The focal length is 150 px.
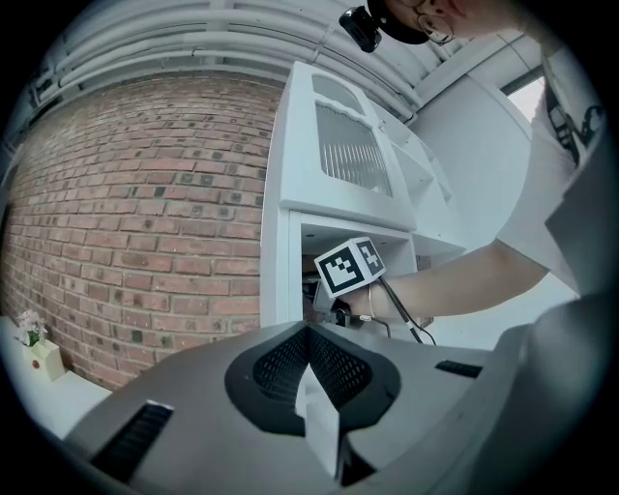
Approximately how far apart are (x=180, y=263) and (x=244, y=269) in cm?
19.9

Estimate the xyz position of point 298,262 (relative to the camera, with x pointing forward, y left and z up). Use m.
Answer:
(0.177, 0.014, -0.019)

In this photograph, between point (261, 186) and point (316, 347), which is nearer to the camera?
point (316, 347)

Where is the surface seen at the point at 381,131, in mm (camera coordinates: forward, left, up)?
(340, -212, 342)

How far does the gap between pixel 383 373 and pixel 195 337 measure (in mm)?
510

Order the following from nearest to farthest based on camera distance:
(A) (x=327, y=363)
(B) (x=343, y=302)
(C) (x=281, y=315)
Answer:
(A) (x=327, y=363)
(C) (x=281, y=315)
(B) (x=343, y=302)

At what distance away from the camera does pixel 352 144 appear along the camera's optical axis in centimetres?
27.3

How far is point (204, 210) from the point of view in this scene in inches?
16.08

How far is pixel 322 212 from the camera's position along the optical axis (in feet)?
0.664

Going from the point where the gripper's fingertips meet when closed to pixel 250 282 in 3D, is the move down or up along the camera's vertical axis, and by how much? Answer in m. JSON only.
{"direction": "down", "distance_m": 0.057}

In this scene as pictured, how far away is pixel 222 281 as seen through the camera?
1.294 feet

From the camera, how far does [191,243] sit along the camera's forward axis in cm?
37.4

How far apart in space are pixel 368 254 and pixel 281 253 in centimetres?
11.9

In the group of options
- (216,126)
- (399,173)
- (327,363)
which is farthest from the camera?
(216,126)

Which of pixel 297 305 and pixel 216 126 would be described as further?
pixel 216 126

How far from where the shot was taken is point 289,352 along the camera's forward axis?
7.6 cm

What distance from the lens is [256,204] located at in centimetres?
48.6

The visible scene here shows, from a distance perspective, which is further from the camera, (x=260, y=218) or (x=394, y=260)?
(x=260, y=218)

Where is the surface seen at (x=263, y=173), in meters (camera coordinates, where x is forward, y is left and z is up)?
(0.520, 0.180, 0.288)

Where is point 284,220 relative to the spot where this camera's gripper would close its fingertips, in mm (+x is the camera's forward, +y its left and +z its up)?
(72, 40, 87)

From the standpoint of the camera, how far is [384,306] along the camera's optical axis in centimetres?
19.1

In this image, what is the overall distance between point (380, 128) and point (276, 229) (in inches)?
17.82

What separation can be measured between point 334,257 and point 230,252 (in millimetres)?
355

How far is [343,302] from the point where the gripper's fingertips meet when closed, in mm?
134

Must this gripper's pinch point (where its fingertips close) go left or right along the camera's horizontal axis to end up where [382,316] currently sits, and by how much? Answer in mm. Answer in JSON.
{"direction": "right", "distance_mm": 101}

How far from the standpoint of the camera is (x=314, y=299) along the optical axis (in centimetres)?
21.9

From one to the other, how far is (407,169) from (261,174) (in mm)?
592
